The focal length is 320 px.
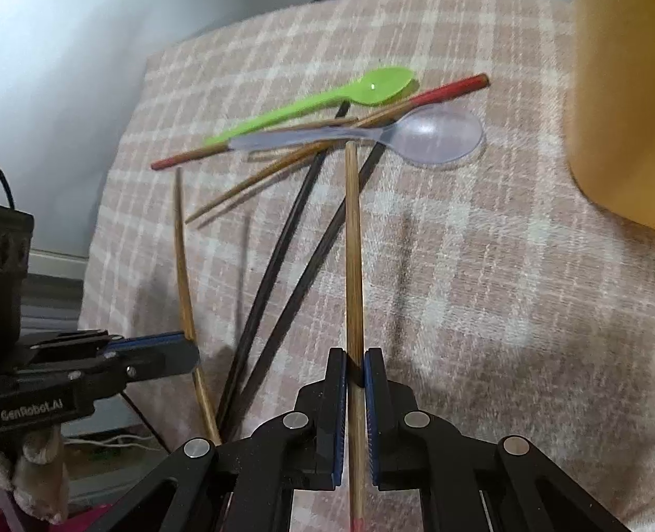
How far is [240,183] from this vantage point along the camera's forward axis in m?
0.204

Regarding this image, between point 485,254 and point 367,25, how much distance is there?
0.183 metres

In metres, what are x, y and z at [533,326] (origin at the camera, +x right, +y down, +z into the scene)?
(0.091, 0.027, 0.119)

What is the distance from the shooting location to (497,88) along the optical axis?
0.138m

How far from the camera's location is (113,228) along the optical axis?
313 millimetres

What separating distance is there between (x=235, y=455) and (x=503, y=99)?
0.193 meters

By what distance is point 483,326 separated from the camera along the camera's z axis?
0.428 ft

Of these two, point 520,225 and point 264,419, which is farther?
point 264,419

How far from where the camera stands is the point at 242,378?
19.3 centimetres

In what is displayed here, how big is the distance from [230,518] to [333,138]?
0.599 feet

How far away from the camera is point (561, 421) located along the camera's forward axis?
10.4 centimetres

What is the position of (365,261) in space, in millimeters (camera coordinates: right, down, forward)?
(19, -2, 163)

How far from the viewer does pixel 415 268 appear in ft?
0.492

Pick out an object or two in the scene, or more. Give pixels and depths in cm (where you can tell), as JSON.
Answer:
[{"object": "clear spoon", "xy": [429, 134]}, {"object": "green spoon", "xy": [319, 98], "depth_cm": 18.6}, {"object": "pink-and-white checked cloth", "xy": [517, 293], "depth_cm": 12.5}]

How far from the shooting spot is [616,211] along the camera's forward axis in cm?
9.7

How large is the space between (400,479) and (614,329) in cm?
11.9

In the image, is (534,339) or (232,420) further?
(232,420)

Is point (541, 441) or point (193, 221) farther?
point (193, 221)
